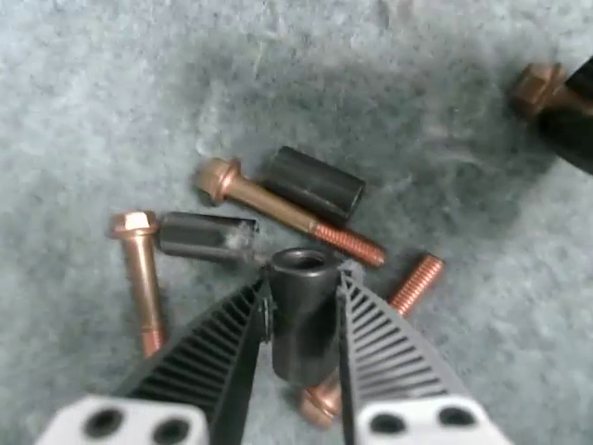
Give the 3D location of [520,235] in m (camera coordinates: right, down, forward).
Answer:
(0.079, 0.004, 0.149)

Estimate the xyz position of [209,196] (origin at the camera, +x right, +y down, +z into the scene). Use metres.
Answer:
(-0.032, -0.011, 0.156)

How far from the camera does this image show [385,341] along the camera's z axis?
96mm

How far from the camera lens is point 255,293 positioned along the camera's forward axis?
0.396 feet

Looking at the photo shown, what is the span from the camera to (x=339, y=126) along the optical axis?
0.159m

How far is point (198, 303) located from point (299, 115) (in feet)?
0.277

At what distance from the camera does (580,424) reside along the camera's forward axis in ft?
0.471

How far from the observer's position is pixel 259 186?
15.6cm

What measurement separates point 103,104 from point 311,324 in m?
0.130

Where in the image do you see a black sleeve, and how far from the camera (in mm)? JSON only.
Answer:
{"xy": [303, 320], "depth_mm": 120}

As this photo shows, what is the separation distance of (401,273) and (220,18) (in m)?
0.124

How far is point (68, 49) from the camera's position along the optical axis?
181mm

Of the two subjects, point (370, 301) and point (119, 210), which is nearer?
point (370, 301)

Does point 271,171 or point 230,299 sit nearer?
point 230,299

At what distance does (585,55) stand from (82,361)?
0.225m

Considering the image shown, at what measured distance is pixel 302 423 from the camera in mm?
159

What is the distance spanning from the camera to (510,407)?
0.485 feet

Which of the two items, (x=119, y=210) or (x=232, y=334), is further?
(x=119, y=210)
